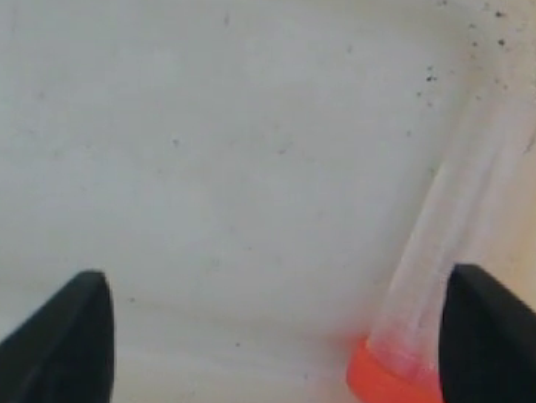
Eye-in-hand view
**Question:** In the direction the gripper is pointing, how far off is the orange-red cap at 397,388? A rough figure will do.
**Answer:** 3 in more.

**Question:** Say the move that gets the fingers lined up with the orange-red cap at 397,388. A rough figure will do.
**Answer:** 2 in to the right and 3 in down, then it's aligned.

